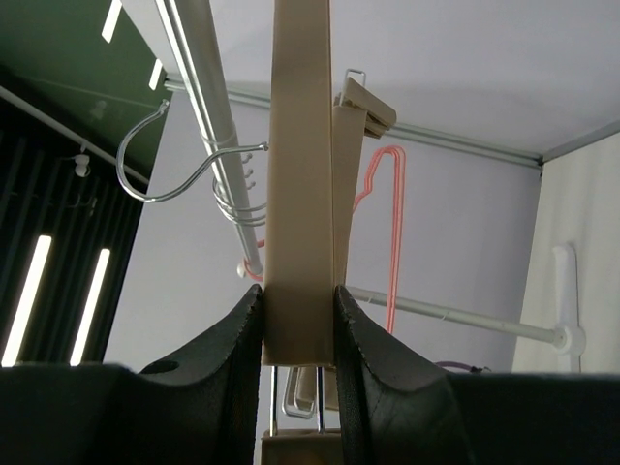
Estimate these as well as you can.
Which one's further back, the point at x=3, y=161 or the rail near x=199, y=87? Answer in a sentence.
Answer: For the point at x=3, y=161 versus the rail near x=199, y=87, the deeper object is the point at x=3, y=161.
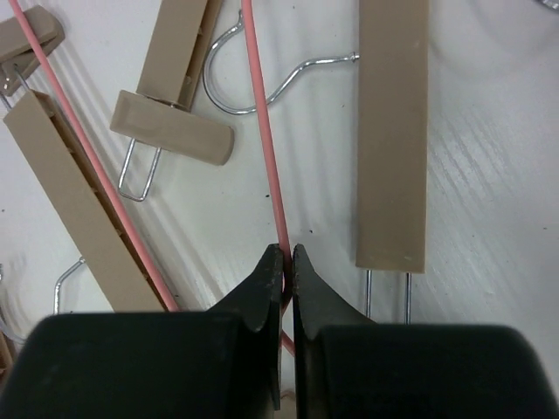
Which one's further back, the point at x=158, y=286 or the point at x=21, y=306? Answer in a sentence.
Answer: For the point at x=158, y=286 versus the point at x=21, y=306, the deeper object is the point at x=21, y=306.
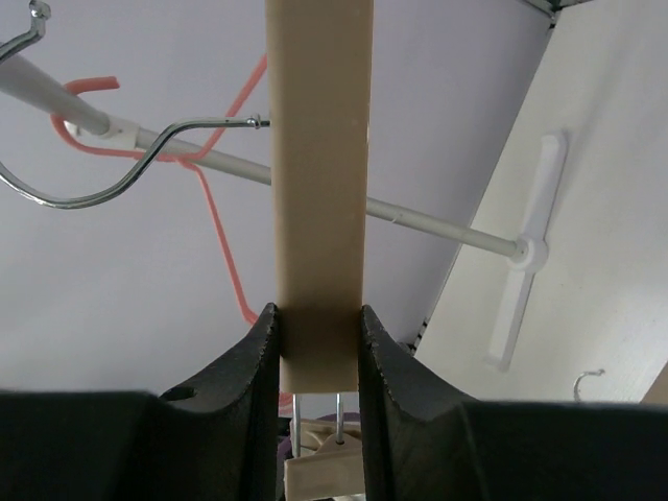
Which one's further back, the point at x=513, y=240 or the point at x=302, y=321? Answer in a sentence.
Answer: For the point at x=513, y=240 versus the point at x=302, y=321, the deeper object is the point at x=513, y=240.
